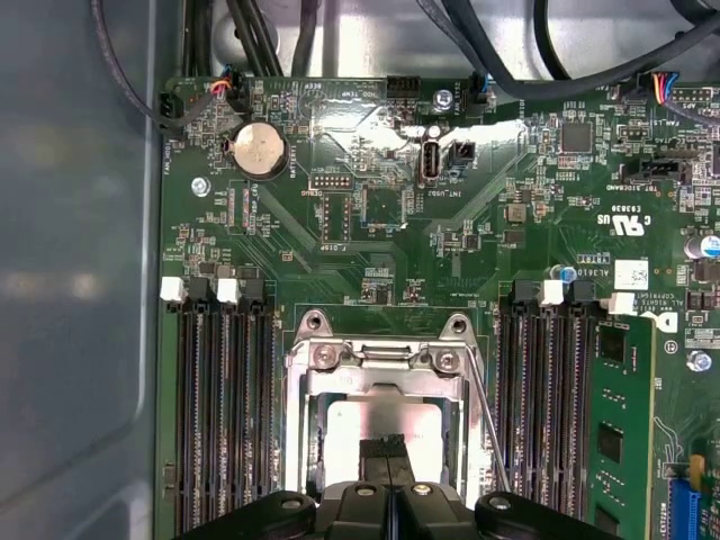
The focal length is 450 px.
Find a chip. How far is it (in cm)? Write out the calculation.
Position in the image: (576, 134)
Edge pixels: (561, 137), (591, 137)
Span in pixels = 591 − 561 = 30 px
Real span ≈ 1.1 cm
Depth = focal length × real span / span in pixels = 450 × 1.1 / 30 = 16.5 cm
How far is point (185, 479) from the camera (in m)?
0.174
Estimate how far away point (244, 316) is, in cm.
17.1
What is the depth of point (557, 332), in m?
0.167
